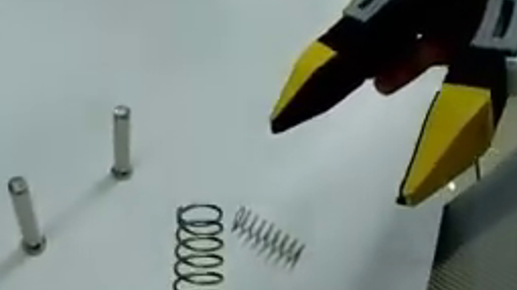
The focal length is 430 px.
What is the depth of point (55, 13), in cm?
53.0
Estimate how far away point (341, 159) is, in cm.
35.7
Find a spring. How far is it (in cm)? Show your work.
Pixel: (252, 230)
Opposite edges: (234, 217), (298, 257)
Size in the image = √((298 − 234)² + (257 − 217)²) = 75 px
Actual size ≈ 5.2 cm
Depth = focal length × actual size ÷ size in the image = 430 × 5.2 ÷ 75 = 29.8 cm
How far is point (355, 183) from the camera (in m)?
0.34
